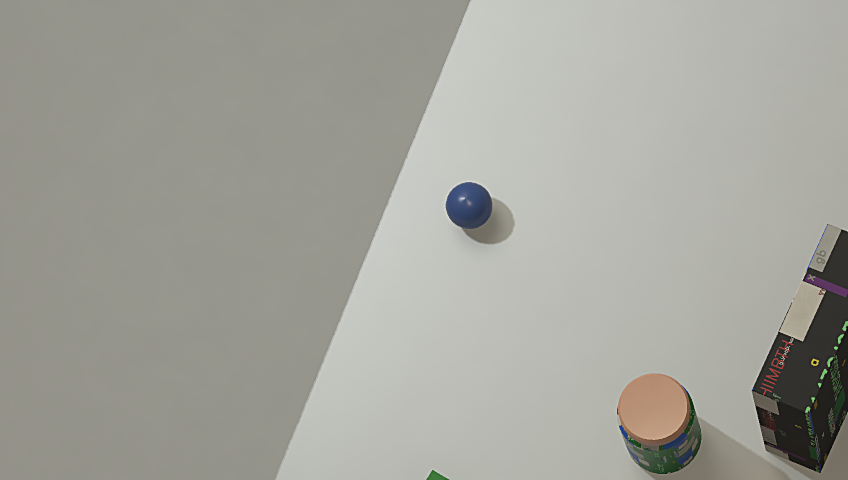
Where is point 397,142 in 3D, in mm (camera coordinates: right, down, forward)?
(-30, -110, 4379)

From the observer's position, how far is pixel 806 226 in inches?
137.59

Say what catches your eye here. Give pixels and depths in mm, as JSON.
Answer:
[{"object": "ball", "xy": [469, 205], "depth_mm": 3503}]

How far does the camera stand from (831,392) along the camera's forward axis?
3305mm

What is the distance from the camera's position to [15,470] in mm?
4325

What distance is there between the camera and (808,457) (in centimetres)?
338.5

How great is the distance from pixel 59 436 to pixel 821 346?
4.312ft

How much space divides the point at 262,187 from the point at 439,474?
1015mm

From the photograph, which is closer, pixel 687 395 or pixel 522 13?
pixel 687 395

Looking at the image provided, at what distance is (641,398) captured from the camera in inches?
132.17

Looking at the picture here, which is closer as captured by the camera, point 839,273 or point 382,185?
point 839,273

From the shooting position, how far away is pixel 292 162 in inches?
172.84

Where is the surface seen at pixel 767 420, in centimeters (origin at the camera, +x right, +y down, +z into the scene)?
(29.5, 15.5, 332.4)

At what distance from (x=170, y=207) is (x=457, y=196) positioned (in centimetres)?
94.2

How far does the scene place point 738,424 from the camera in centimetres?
344.7

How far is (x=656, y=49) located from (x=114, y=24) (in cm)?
107.4

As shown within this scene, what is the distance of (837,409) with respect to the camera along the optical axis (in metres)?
3.37
